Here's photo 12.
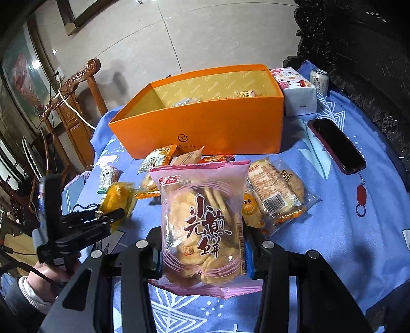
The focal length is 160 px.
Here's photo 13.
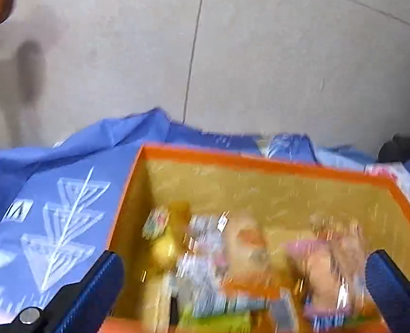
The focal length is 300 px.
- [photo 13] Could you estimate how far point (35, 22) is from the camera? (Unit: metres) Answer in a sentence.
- The depth is 0.39 m.
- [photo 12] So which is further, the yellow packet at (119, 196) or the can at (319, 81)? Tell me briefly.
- The can.
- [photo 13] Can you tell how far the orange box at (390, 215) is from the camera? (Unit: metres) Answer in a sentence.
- It's 0.34 m away.
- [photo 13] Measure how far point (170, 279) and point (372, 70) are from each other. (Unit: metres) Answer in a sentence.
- My estimate is 0.49 m.
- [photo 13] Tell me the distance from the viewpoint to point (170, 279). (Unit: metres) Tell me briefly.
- Maybe 0.31 m.
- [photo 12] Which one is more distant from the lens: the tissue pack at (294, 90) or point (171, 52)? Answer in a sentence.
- Point (171, 52) is deeper.
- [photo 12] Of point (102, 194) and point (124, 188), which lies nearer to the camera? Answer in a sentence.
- It's point (124, 188).
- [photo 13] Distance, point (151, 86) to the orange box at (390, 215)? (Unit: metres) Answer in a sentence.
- It's about 0.42 m.
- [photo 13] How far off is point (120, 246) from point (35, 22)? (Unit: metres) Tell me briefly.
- Estimated: 0.40 m.
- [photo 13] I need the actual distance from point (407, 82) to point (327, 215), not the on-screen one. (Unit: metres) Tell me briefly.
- Around 0.35 m.
